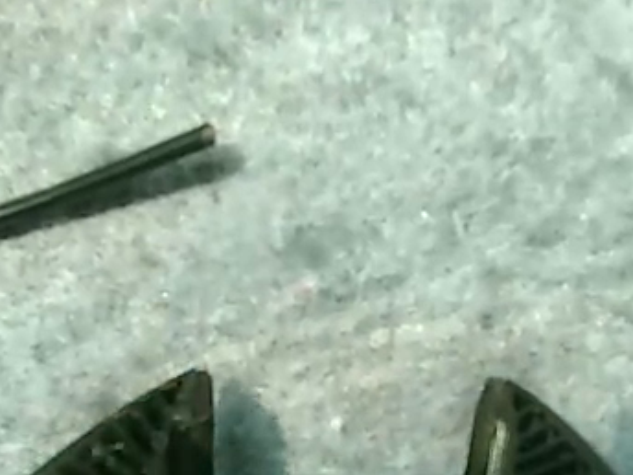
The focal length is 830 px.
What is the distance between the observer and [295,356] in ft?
0.45

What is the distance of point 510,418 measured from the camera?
11.6cm

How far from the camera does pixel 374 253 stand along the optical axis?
135 mm

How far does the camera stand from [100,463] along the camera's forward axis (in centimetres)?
10.1

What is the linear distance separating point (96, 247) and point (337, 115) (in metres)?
0.05

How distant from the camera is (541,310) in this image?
13.4 centimetres

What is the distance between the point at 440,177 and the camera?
0.439 ft

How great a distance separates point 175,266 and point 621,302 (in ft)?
0.24

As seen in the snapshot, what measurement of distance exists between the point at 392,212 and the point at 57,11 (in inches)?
2.56

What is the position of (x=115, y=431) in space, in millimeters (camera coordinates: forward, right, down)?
(106, -26, 25)

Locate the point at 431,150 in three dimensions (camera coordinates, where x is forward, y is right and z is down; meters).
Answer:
(0.134, 0.018, -0.014)

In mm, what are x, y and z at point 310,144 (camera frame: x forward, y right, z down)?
(135, -1, -15)

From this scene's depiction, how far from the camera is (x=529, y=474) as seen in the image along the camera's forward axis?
0.10 m

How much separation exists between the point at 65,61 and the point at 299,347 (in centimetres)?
6.2

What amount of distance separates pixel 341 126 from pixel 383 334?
0.04 meters

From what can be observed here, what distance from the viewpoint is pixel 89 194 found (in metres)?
0.14

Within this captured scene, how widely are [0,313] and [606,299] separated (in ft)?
0.33

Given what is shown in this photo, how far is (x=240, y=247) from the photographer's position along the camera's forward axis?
0.14 meters
